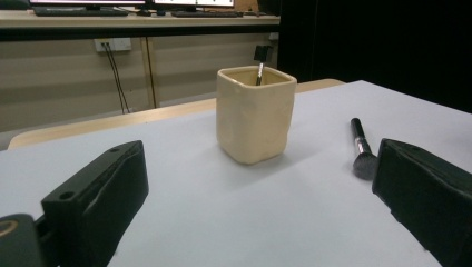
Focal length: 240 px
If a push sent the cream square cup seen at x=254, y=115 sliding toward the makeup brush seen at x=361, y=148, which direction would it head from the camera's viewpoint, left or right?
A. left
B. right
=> B
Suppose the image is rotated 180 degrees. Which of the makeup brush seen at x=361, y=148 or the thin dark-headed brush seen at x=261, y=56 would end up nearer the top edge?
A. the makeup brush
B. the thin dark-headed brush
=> A
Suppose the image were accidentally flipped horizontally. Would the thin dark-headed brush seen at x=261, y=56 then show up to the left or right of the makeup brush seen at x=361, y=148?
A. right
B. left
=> A
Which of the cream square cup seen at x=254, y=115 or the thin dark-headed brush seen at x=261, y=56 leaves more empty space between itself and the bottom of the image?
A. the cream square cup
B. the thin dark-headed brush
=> B
